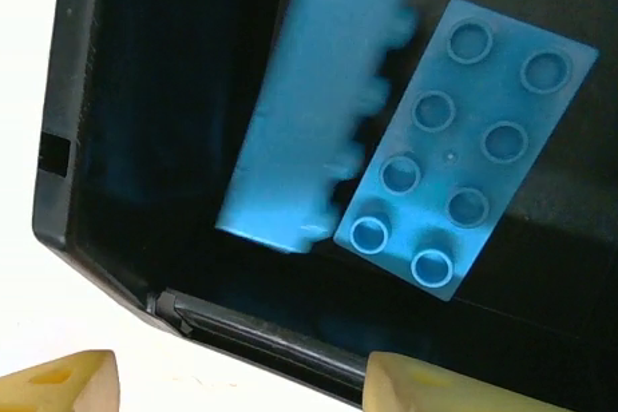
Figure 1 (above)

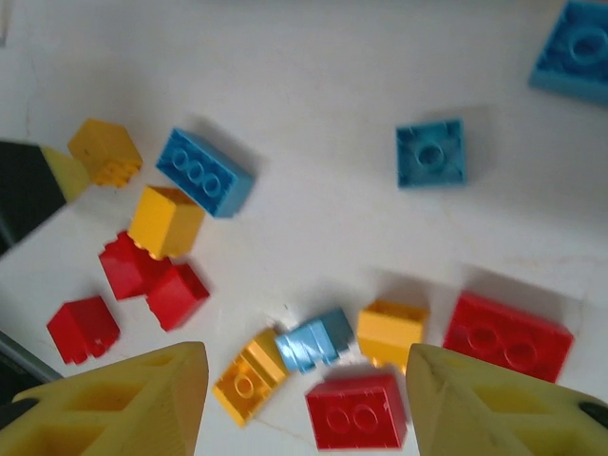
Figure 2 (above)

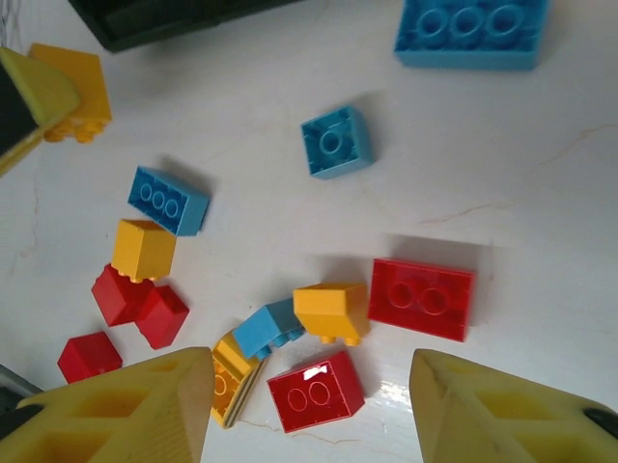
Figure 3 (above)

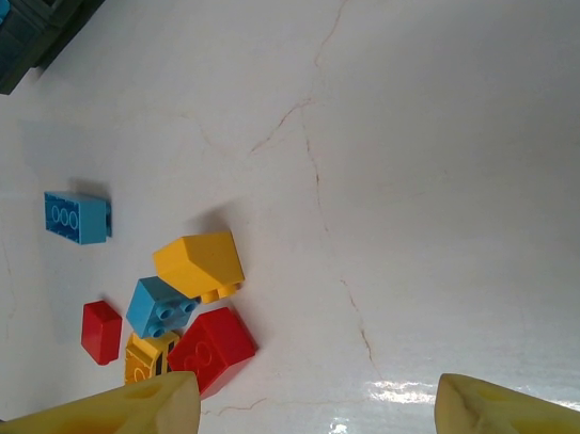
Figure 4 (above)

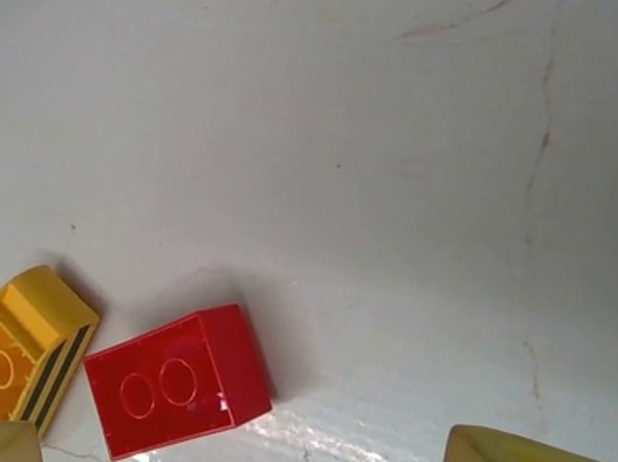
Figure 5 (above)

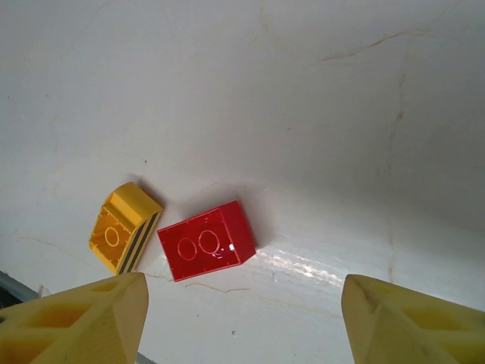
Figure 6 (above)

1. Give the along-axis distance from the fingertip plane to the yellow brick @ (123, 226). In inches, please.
About 3.3 in
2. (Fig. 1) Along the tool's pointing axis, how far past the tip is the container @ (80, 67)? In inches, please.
About 0.7 in
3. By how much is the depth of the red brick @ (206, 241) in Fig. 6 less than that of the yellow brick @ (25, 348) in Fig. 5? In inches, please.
2.0 in
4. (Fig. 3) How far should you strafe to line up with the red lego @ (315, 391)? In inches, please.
0.1 in to the right
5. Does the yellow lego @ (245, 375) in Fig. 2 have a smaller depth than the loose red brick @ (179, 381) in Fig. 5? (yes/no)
No
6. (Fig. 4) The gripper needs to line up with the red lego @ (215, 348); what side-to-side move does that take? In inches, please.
2.0 in to the left
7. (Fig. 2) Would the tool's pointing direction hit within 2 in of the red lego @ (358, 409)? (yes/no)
No
